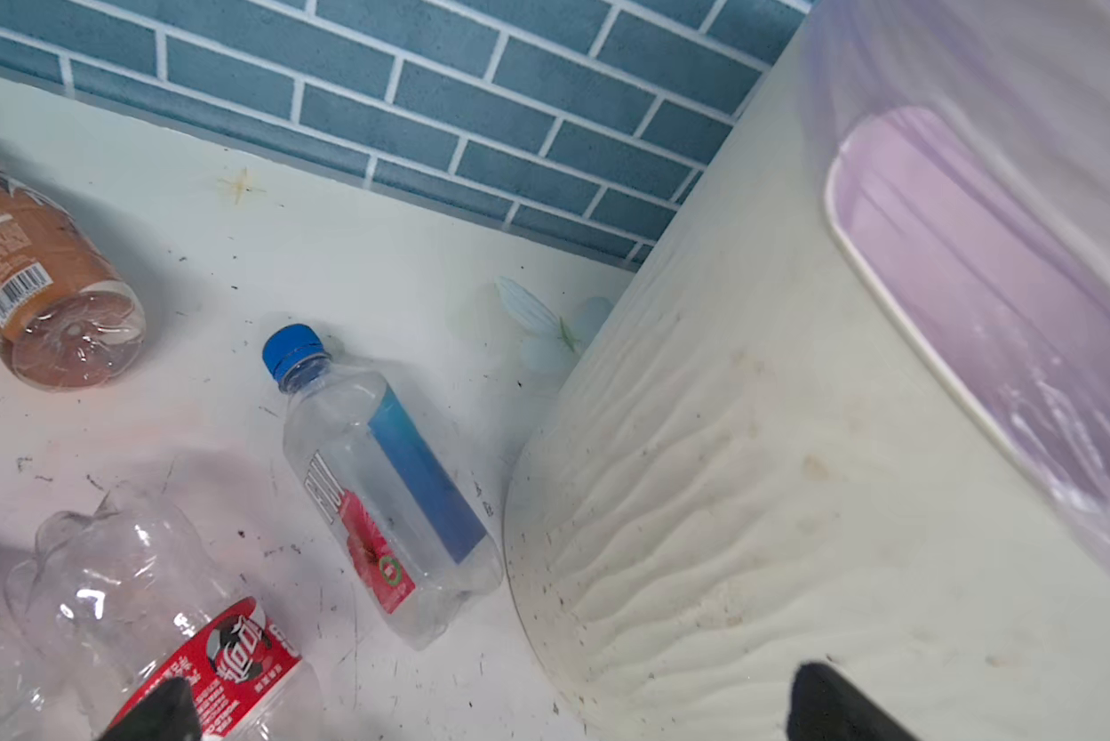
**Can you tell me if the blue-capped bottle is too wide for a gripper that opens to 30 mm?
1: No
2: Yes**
2

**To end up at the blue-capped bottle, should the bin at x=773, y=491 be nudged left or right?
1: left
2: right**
1

